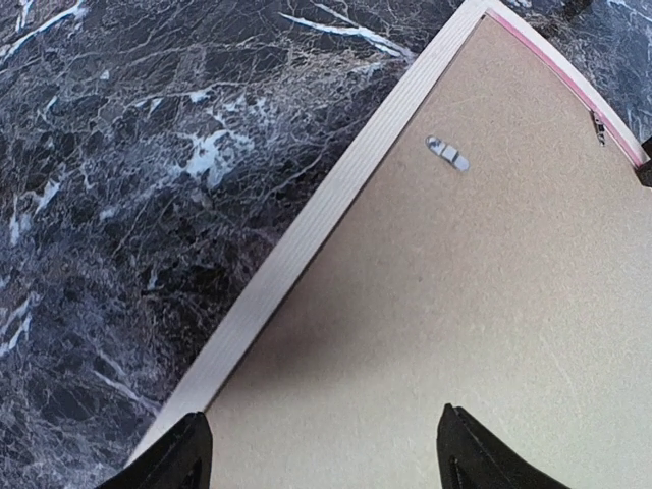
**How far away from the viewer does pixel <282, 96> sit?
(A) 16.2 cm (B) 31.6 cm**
(A)

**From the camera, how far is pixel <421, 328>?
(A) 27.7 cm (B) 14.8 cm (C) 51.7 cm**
(B)

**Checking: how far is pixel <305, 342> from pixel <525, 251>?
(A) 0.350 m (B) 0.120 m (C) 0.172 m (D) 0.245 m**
(B)

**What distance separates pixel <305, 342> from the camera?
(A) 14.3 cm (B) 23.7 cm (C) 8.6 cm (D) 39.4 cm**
(A)

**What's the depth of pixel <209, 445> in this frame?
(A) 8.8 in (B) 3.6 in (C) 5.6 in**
(B)

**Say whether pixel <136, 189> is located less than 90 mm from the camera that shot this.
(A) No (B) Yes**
(A)

